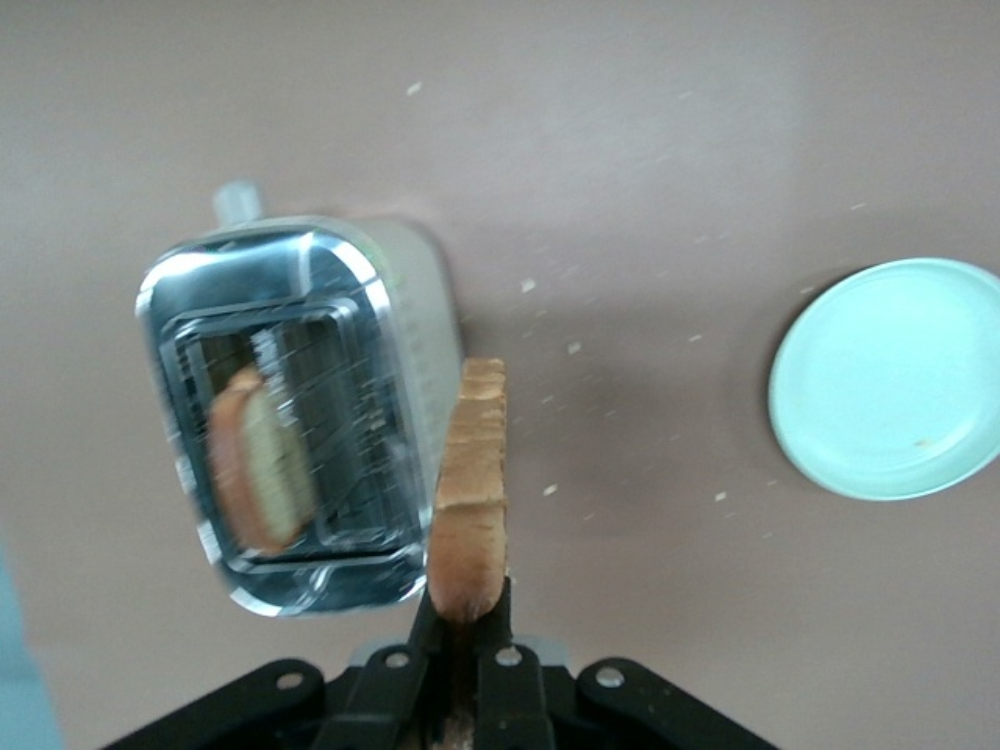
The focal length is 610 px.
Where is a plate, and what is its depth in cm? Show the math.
Pixel: (883, 397)
Edges: (884, 264), (884, 499)
Size in the image = 499 - 264 = 235 px
Actual size ≈ 19.6 cm
Distance = focal length · actual size / size in the image = 610 · 19.6 / 235 = 50.9 cm
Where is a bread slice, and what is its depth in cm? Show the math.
Pixel: (261, 480)
Edges: (239, 371), (277, 552)
Size in the image = √((277 - 239)² + (552 - 371)²) = 185 px
Actual size ≈ 10.7 cm
Distance = focal length · actual size / size in the image = 610 · 10.7 / 185 = 35.3 cm
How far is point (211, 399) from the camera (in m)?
0.362
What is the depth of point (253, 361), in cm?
37.0
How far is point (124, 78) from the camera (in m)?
0.489
